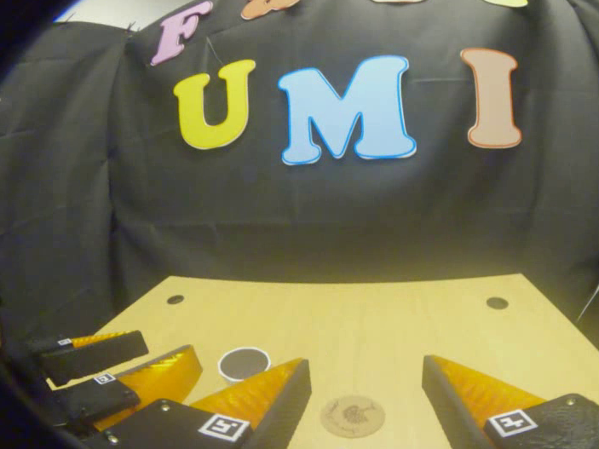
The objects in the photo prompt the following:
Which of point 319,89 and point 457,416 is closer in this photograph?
point 457,416

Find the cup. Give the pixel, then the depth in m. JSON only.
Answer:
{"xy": [243, 365], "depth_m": 0.328}

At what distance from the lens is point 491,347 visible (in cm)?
35.2

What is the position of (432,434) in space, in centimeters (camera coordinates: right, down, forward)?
(14.4, 30.5, 21.8)

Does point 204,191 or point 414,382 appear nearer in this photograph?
point 414,382

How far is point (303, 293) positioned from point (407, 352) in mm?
346

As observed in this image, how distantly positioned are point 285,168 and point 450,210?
452mm

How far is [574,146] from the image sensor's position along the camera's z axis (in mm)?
385

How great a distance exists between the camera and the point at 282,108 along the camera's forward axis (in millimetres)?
710

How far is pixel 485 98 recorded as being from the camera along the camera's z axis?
1.539ft

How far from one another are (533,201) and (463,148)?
9.47 inches

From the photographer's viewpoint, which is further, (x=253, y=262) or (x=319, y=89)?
(x=253, y=262)

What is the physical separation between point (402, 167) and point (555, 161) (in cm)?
40.0

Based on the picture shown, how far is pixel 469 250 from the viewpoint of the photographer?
0.597m

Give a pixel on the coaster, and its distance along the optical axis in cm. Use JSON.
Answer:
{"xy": [353, 417], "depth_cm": 27.8}

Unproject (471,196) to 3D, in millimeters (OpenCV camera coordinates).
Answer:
(406, -82, 562)

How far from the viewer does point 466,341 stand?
1.284 ft

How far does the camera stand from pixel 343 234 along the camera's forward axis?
0.722 meters

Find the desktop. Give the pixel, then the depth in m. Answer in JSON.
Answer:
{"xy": [384, 329], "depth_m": 0.490}

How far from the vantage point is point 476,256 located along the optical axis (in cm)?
59.3
